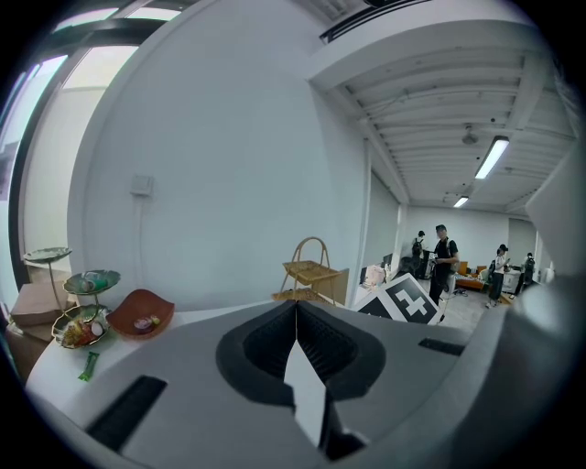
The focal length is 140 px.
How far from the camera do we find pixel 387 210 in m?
2.750

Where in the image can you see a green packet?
(87, 365)

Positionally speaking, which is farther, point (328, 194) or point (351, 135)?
point (351, 135)

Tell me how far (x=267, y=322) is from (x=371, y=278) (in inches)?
118.75

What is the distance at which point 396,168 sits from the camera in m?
2.299

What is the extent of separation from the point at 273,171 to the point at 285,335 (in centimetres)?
79.8

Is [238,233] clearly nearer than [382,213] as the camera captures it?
Yes

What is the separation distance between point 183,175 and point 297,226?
27.17 inches

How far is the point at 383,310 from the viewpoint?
10.8cm

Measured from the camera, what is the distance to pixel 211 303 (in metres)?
0.598

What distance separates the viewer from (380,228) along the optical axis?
247.4 centimetres

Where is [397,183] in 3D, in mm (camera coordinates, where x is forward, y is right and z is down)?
(2613, 2323, -1121)

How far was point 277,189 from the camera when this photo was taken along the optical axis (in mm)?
785

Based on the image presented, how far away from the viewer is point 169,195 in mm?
449

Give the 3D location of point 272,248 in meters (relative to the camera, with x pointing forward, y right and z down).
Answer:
(0.805, -0.134, 0.092)

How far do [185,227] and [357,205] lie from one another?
1541 mm

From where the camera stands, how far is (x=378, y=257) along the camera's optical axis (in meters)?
2.600

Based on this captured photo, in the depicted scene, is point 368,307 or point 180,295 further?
point 180,295
